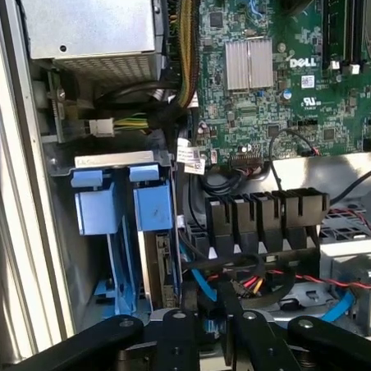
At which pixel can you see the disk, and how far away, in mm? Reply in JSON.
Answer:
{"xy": [158, 263], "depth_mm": 207}

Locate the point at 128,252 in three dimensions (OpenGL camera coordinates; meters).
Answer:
(-0.042, -0.050, -0.239)

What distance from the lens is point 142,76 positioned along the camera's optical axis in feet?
0.77

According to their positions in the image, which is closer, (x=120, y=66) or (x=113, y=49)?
(x=113, y=49)

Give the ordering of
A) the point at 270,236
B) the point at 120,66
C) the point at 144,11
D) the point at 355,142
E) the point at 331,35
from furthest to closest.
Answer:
the point at 355,142
the point at 331,35
the point at 270,236
the point at 120,66
the point at 144,11

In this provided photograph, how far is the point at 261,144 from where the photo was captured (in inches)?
13.02

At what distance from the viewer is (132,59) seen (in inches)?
7.05

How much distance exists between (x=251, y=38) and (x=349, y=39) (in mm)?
89

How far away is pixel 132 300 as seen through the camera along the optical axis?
0.779 ft

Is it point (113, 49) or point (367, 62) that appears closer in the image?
point (113, 49)

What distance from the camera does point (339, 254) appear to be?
27.3 centimetres

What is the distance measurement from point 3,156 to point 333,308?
0.34 m

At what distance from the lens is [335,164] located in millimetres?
352

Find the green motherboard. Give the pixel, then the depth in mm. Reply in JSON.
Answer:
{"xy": [290, 92], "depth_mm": 314}

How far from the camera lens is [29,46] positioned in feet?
0.53

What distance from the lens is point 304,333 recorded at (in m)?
0.09

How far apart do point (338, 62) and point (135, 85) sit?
0.642 ft

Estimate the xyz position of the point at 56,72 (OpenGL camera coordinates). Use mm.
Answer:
(-77, 67, -192)
